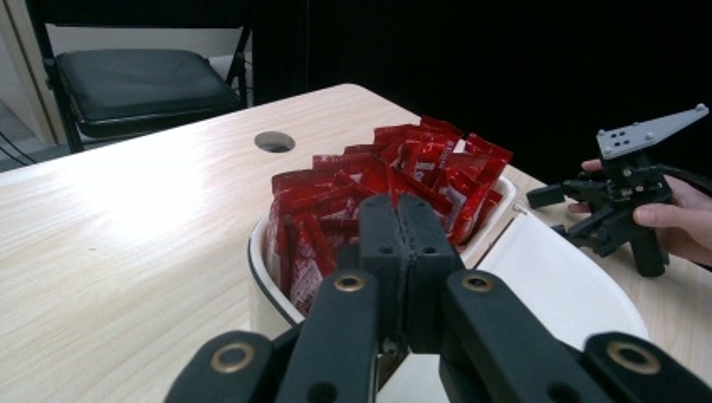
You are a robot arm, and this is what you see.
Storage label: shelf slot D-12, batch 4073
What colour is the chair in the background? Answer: Black
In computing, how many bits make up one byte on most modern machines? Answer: Eight bits
depth from camera for the spot at pixel (434, 22)
Give it in centimeters. Digits only. Answer: 118.8
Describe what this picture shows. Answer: A dark gripper reaches towards a white container full of shiny red packets, while a hand holds another gripper-like device on the right.
Could you estimate how far the spot at pixel (476, 215) is from the camera? Give it in centimeters. Digits only. Answer: 16.8
Of the two, the red sachets at (395, 178) and the lid at (560, 291), which one is farther back? Answer: lid
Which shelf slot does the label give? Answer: The label gives shelf slot D-12.
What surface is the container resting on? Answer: It is on a light wood-effect table.
